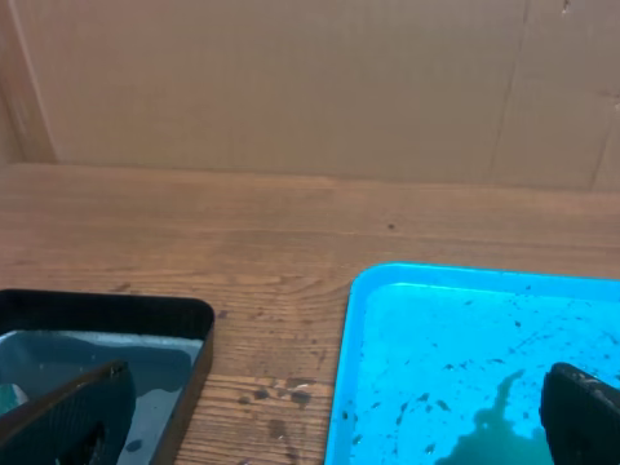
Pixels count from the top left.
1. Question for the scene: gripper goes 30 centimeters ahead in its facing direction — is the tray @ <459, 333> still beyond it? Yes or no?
No
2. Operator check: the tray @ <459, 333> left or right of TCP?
Right
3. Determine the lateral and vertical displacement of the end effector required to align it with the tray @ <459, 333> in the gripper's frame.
Right 9.8 centimeters; down 14.8 centimeters
